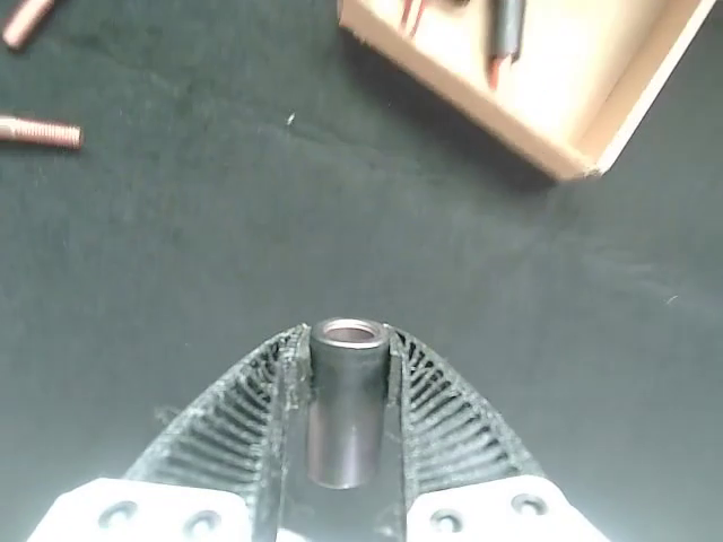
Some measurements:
Are the camera and the point at (671, 127) separated by more than 0.6m?
=> Nope.
Report the depth value at the point at (539, 253). Use m. Answer in a sentence.
=> From the look of it, the point at (539, 253) is 0.303m from the camera.
Please compare the point at (347, 372) and the point at (38, 63) and say which is nearer to the camera. Answer in a sentence.
=> In the depth comparison of the point at (347, 372) and the point at (38, 63), the closer one is the point at (347, 372).
Any idea how far the point at (38, 63) is from the point at (539, 448)? Use m. Answer in a sentence.
=> A string stretched from the point at (38, 63) to the point at (539, 448) would measure 0.357m.
